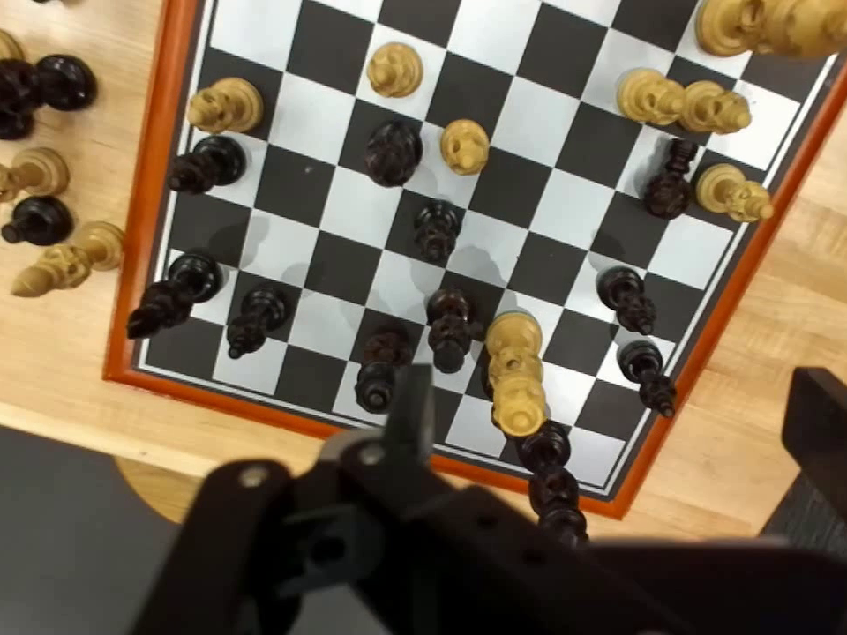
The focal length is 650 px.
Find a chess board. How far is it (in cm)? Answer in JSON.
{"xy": [304, 230], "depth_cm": 38.2}
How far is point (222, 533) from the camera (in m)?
0.092
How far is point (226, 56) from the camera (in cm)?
34.4
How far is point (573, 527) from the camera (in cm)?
35.7
